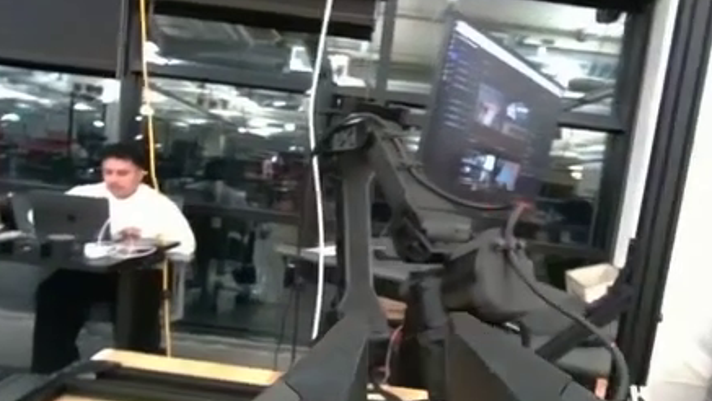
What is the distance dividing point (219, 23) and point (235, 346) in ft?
6.568

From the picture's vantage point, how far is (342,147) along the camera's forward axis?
0.714 meters

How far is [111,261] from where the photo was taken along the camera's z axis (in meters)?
1.930

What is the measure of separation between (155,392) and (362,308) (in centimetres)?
31.1

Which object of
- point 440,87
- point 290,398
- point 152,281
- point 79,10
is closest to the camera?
point 290,398

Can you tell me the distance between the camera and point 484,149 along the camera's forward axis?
1188mm

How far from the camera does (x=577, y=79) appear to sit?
350.6cm

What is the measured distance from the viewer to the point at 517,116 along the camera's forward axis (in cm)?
126.7

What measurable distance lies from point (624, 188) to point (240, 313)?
2548mm

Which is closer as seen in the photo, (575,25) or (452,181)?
(452,181)

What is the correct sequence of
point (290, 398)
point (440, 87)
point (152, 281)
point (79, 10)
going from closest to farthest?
point (290, 398)
point (440, 87)
point (152, 281)
point (79, 10)

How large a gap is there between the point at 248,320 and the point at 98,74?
1743mm

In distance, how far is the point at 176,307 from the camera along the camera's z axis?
8.653 feet

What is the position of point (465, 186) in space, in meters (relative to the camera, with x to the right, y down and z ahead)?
(0.239, -0.029, 1.164)

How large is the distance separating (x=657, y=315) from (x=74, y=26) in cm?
339.1

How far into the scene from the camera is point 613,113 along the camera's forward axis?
3360 millimetres

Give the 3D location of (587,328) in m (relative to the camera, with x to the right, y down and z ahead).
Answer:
(0.297, 0.165, 0.666)

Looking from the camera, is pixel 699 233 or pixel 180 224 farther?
pixel 699 233

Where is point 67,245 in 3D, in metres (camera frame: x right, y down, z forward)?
(-1.067, 0.166, 1.928)

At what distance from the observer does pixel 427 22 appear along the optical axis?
3503 millimetres

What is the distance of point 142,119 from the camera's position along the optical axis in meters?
3.158

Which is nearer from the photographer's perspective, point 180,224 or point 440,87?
point 440,87

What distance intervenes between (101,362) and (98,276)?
183.5 centimetres
